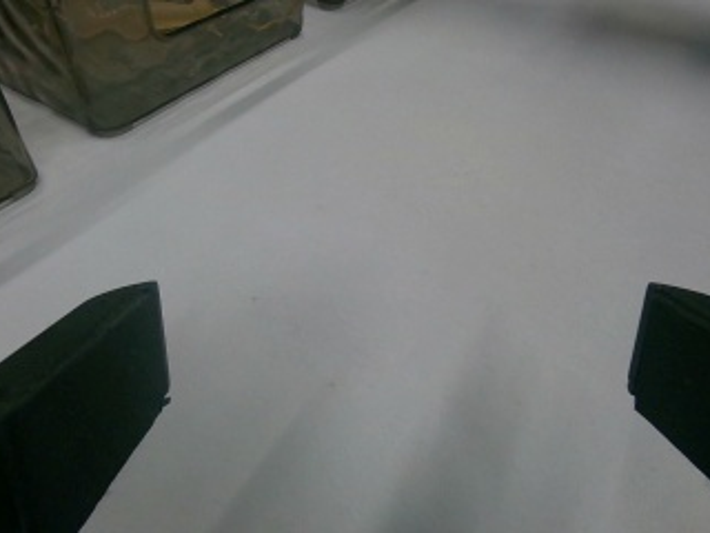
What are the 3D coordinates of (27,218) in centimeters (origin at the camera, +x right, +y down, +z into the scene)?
(-11.8, -1.7, 17.2)

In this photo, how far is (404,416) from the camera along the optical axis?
14.1cm

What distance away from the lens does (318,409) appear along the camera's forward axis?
0.14m

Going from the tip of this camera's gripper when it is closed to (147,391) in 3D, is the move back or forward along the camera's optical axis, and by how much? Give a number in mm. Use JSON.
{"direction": "back", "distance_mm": 36}

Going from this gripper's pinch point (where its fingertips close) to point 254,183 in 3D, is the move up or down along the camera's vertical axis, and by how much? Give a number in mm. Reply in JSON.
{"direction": "up", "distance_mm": 42}

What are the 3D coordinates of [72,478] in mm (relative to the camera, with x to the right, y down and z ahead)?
(-36, 27, 61)

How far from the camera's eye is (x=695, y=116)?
286 millimetres

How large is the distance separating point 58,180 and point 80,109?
0.113 feet

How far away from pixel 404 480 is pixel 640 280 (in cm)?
12.8

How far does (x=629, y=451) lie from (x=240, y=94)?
0.22 meters

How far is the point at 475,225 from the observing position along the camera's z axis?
0.20m

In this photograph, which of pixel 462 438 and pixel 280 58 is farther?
pixel 280 58

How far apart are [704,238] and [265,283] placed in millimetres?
192

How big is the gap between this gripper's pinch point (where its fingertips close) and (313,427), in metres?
0.05

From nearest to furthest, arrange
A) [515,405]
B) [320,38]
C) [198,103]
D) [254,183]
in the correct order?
[515,405] < [254,183] < [198,103] < [320,38]

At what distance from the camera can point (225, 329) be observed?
15.2 centimetres

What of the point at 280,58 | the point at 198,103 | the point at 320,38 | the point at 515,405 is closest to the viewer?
the point at 515,405

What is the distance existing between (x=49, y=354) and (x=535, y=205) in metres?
0.20

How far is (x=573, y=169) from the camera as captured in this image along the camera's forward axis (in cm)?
23.5

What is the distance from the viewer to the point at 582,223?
0.684 feet

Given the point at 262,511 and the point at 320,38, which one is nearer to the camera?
the point at 262,511

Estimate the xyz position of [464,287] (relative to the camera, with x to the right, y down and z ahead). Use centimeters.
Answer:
(4.0, 0.8, 17.6)

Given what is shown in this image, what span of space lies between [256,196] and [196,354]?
0.242 ft

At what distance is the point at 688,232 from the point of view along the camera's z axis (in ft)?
0.70

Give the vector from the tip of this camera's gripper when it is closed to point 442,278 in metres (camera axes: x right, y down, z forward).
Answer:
(0.023, -0.003, 0.064)

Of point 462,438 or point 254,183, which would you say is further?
point 254,183

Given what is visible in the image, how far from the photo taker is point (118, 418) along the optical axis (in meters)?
0.07
